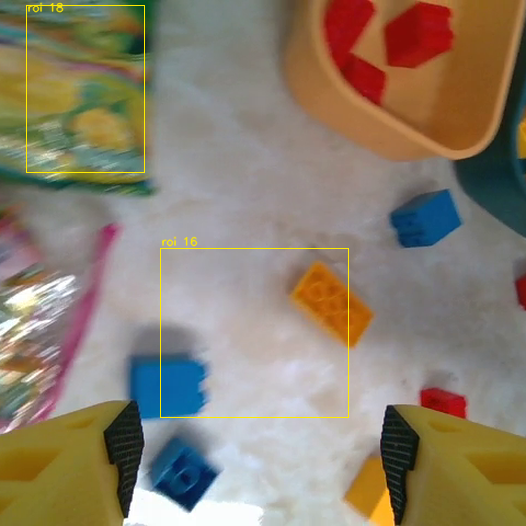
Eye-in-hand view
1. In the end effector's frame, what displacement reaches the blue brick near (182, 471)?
4.7 cm to the left, 15.1 cm down, 10.7 cm forward
